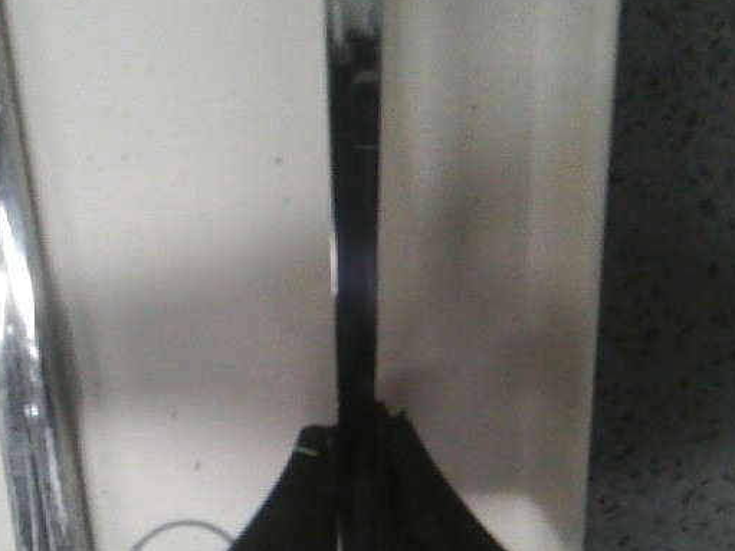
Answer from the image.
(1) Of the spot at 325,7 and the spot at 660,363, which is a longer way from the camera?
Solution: spot at 660,363
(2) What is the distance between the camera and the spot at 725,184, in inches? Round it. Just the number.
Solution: 5
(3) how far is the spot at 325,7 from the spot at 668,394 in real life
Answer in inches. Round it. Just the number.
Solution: 4
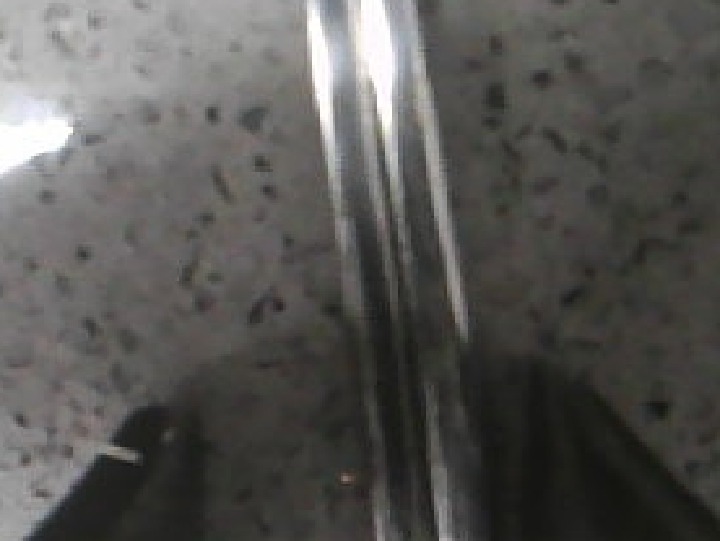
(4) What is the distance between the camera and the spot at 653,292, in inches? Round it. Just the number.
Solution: 5
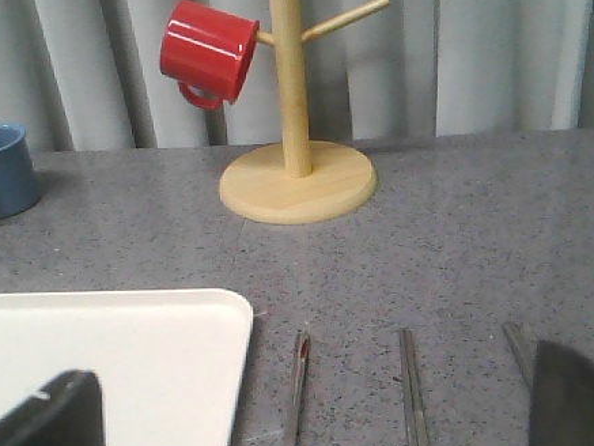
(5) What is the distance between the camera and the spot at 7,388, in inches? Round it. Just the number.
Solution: 17
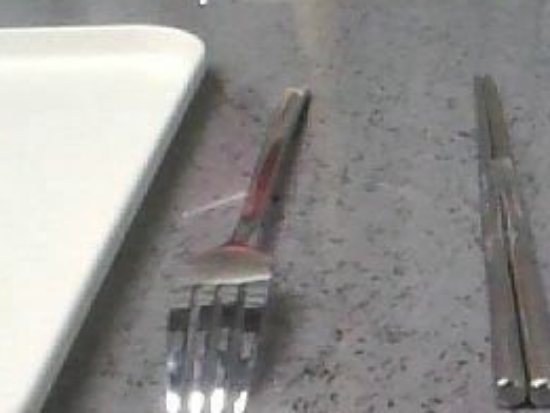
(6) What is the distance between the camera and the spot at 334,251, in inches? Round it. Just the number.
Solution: 11
